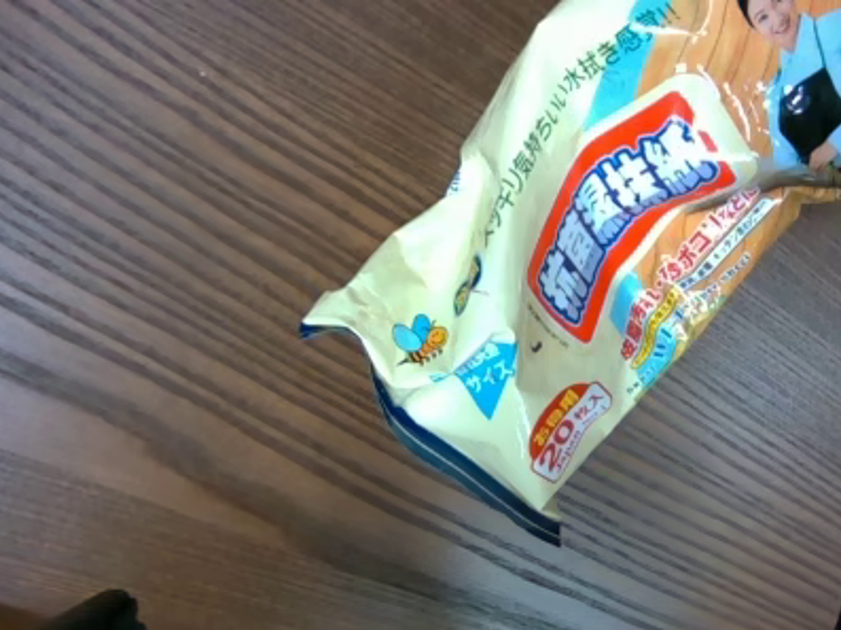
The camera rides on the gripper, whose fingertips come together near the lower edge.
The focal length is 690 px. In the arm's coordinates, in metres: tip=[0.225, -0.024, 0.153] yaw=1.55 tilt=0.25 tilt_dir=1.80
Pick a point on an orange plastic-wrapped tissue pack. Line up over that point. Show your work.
Orange plastic-wrapped tissue pack: pixel (689, 115)
Spot straight below the gripper: (388, 339)
Gap right in the picture ≈ 0.094 m
Gap up in the picture ≈ 0.064 m
Picture right, in the arm's axes = (cos(yaw), sin(yaw)) = (cos(1.55), sin(1.55)) = (0.021, 1.000)
Picture up, in the arm's axes = (-sin(yaw), cos(yaw)) = (-1.000, 0.021)
Move = gap right × picture right + gap up × picture up = 0.094 × (0.021, 1.000) + 0.064 × (-1.000, 0.021) = (-0.062, 0.095) m
New position = tip + move = (0.225, -0.024) + (-0.062, 0.095) = (0.163, 0.071) m
Length of the move = √((-0.062)² + 0.095²) = 0.113 m
Already lined up (within 0.02 m)? 0.113 ≥ 0.02, so no
